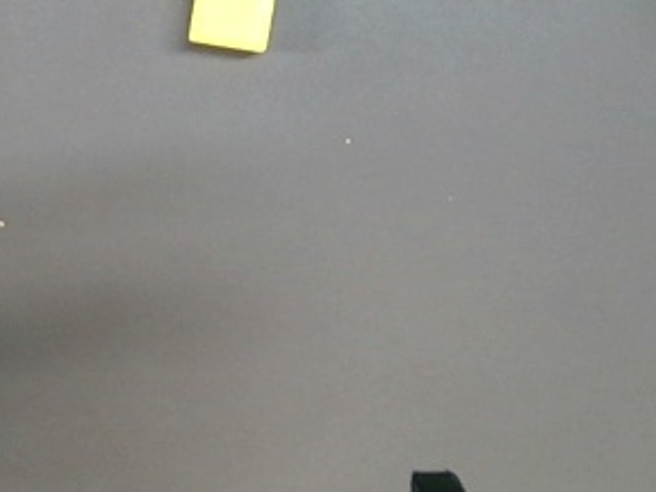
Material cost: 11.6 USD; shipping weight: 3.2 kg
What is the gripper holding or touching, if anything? The gripper doesn't appear to be holding or touching anything in view.
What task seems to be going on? Possibly reaching for an object
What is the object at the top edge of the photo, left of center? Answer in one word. Block
How much distance separates the camera from pixel column 124, row 454? Report lengths in millimeters. Format: JSON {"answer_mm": 639}
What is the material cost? The material cost is 11.6 USD.
